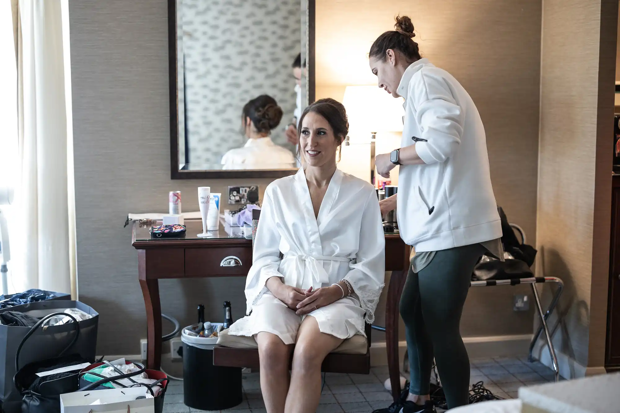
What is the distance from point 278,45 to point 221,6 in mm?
318

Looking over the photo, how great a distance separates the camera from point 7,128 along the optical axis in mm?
2719

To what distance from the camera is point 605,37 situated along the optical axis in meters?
2.54

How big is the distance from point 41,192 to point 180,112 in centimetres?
73

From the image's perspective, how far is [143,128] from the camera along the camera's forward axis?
269 centimetres

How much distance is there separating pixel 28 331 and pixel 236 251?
838 millimetres

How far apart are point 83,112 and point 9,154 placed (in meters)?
0.44

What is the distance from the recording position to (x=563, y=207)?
2.83 m

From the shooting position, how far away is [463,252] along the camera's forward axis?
183 cm

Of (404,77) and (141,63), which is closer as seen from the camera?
(404,77)

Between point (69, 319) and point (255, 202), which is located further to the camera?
point (255, 202)

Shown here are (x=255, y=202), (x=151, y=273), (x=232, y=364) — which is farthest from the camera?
(x=255, y=202)

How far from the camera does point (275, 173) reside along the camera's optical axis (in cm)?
280

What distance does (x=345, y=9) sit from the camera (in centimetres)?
280

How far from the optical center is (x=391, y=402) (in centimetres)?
253

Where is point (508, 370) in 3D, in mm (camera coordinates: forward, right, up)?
(2900, 1009, -835)

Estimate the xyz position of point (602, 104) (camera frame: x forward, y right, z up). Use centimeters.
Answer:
(256, 131, 46)

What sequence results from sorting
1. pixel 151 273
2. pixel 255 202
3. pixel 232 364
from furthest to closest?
pixel 255 202 > pixel 151 273 > pixel 232 364

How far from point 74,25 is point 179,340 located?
61.2 inches

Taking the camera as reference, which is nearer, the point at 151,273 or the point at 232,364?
the point at 232,364

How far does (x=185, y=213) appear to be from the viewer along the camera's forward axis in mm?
2736

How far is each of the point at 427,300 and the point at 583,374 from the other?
4.15 feet

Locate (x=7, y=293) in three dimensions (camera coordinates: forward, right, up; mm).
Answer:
(2650, -1403, -403)
